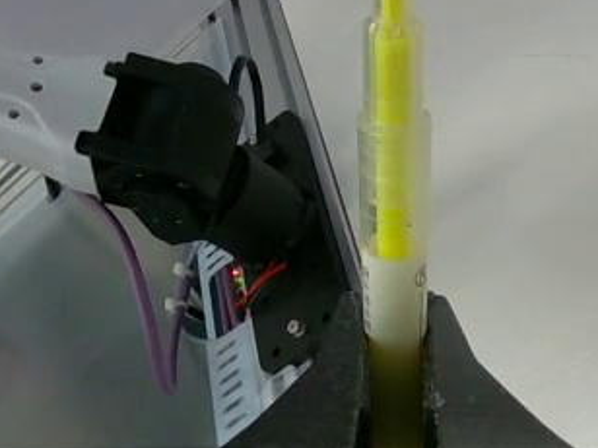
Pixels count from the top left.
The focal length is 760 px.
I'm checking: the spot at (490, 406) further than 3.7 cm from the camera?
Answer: Yes
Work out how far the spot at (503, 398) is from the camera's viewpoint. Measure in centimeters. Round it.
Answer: Approx. 9 cm
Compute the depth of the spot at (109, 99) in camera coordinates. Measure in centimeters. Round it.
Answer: Approx. 42 cm
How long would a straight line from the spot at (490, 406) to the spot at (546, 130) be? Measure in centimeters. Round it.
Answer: Approx. 35 cm
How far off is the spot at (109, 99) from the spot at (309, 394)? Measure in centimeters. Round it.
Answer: Approx. 35 cm
